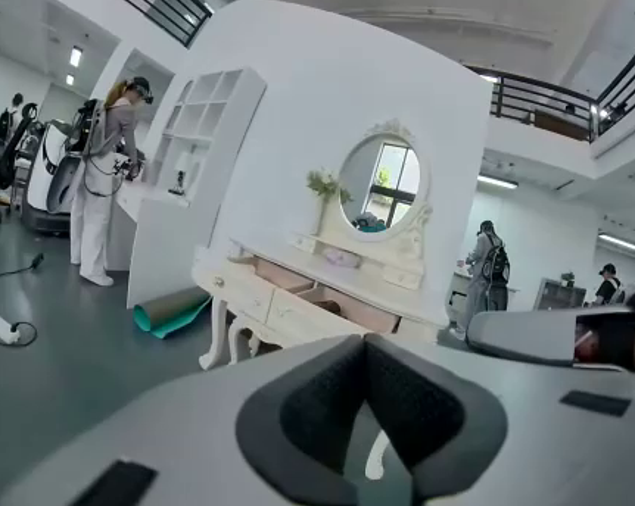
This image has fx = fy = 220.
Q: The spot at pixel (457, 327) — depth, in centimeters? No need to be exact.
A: Close to 239 centimeters.
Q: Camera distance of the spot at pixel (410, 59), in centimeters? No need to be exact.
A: Estimated at 99 centimeters.
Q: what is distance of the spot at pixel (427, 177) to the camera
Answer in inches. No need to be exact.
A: Depth: 38 inches.
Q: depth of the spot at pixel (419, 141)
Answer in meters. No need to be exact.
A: That's 0.98 meters.
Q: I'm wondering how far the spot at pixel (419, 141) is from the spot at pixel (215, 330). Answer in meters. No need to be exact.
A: 1.42 meters
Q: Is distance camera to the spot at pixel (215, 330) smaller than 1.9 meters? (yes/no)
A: yes
